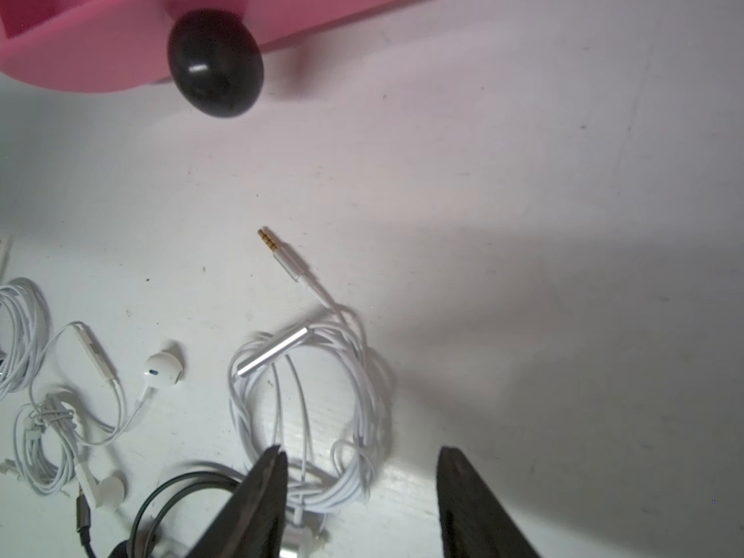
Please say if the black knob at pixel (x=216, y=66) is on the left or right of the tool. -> Left for the black knob at pixel (x=216, y=66).
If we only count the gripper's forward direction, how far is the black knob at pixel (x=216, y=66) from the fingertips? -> 6.3 centimetres along the approach axis.
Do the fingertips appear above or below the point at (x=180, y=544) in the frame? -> In the frame, the fingertips are above the point at (x=180, y=544).
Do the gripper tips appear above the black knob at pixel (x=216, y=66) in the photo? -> No.
